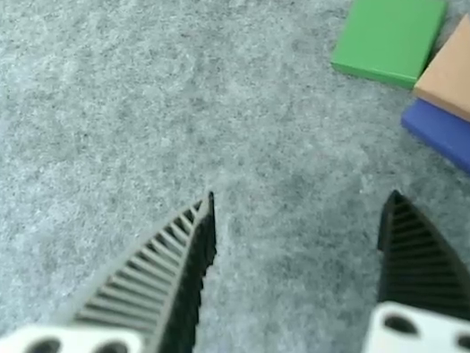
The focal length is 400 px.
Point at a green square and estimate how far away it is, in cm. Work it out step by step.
Pixel: (392, 28)
Endpoints: (347, 19), (429, 50)
Span in pixels = sqrt((429 - 347)^2 + (50 - 19)^2) = 88 px
True span: about 3.5 cm
Distance = focal length * true span / span in pixels = 400 * 3.5 / 88 = 15.9 cm
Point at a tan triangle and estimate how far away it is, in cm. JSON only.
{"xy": [457, 83], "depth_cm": 14.2}
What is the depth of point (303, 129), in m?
0.167
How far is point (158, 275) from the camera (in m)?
0.088
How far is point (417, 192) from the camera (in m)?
0.146
